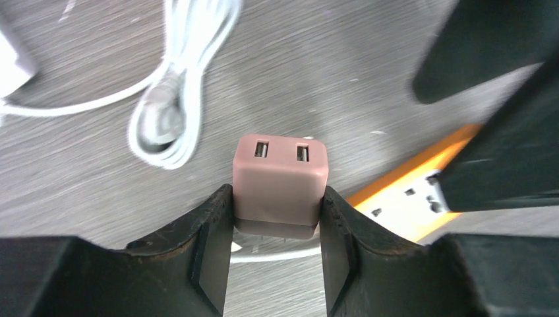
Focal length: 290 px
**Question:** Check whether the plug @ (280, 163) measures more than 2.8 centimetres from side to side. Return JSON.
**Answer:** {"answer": true}

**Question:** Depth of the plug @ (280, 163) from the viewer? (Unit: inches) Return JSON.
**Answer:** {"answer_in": 4.6}

